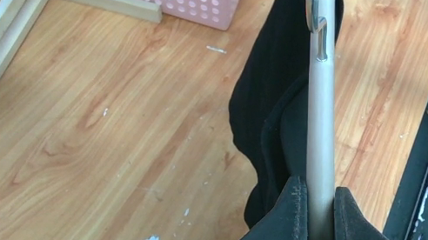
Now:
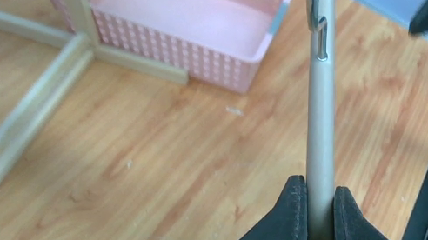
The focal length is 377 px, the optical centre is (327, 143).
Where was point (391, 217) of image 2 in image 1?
[390, 155]
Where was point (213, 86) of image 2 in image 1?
[190, 22]
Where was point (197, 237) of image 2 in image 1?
[187, 186]
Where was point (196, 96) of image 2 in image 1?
[172, 35]
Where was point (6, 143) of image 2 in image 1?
out of view
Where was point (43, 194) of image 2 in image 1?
[13, 149]
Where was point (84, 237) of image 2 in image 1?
[65, 193]
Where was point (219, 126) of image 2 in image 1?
[201, 67]
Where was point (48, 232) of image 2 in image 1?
[24, 189]
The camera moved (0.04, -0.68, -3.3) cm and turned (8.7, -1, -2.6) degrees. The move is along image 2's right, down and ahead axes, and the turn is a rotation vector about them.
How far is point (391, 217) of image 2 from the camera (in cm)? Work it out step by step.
In image 1: (390, 155)
Lens distortion: small
Without the rotation = (390, 155) rotated by (-8.7, 1, 2.6) degrees = (396, 216)
Disparity in x = 396 - 391 = 5 px, too small to triangulate
Depth: about 52.1 cm
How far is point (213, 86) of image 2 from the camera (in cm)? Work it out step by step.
In image 1: (190, 22)
Lens distortion: small
Without the rotation = (190, 22) rotated by (-8.7, 1, 2.6) degrees = (206, 78)
Disparity in y = 78 - 86 = -8 px, too small to triangulate
Depth: about 56.0 cm
